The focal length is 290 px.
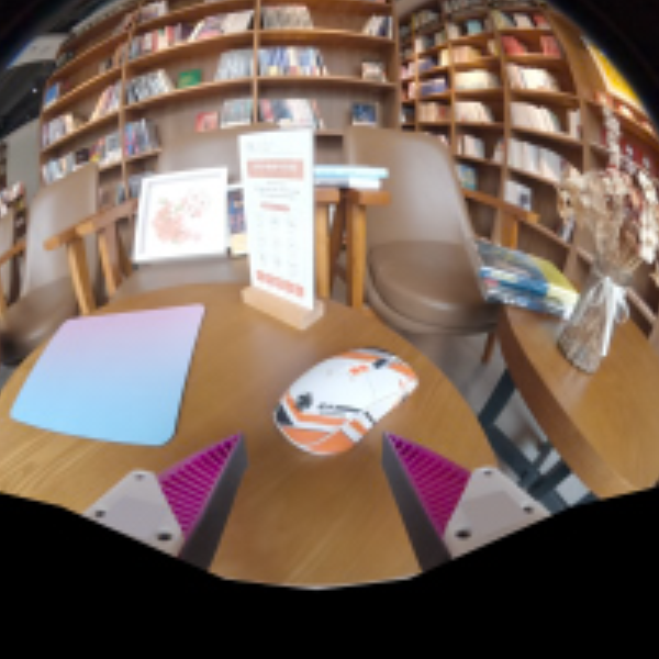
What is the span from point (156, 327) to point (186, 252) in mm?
507

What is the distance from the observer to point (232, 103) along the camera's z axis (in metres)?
1.196

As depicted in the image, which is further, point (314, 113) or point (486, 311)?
point (314, 113)

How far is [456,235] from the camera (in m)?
0.935

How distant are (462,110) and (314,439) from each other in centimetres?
297.3

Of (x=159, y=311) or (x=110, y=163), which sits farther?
(x=110, y=163)

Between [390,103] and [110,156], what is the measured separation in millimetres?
1848

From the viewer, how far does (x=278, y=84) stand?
1245 millimetres

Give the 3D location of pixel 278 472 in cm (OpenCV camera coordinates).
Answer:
(-3.5, 10.2, 18.5)

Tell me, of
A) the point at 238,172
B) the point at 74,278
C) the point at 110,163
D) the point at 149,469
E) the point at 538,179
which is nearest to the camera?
the point at 149,469

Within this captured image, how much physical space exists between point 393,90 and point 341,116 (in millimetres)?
420

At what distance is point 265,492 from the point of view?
17.1 cm

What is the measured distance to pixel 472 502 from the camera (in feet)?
0.258

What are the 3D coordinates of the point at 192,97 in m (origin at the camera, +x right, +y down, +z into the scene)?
(-0.849, -1.489, 1.205)

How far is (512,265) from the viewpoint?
410 millimetres

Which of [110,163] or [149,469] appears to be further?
[110,163]

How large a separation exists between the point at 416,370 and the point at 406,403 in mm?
46

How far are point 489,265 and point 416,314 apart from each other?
0.227 meters

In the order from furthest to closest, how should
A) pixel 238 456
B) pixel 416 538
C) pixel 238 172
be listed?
pixel 238 172 > pixel 238 456 > pixel 416 538

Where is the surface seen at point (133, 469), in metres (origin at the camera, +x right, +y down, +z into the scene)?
(-0.151, 0.110, 0.165)

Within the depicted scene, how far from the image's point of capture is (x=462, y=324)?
58.3cm

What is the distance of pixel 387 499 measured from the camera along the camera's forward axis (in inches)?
6.70

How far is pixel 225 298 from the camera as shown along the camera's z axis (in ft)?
1.221
